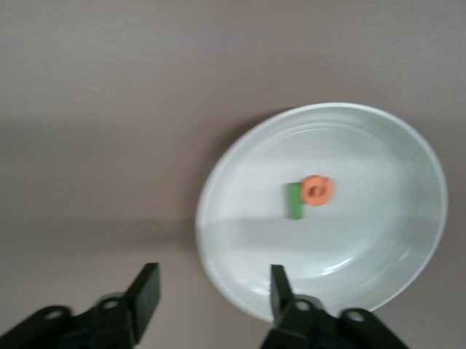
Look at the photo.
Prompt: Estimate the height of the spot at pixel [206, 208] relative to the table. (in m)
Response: Around 0.021 m.

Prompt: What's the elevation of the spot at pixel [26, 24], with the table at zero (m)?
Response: Around 0.000 m.

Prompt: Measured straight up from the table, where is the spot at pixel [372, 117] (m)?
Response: Around 0.020 m.

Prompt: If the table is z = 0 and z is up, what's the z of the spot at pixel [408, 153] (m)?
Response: Around 0.016 m.

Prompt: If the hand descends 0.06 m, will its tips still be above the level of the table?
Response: Yes.

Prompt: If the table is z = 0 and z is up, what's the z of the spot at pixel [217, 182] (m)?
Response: Around 0.019 m.

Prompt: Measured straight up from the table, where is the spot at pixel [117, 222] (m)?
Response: Around 0.000 m.

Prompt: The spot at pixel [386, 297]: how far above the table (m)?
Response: Around 0.020 m.

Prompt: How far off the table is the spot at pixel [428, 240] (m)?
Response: Around 0.021 m.

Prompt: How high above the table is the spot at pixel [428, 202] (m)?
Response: Around 0.018 m.

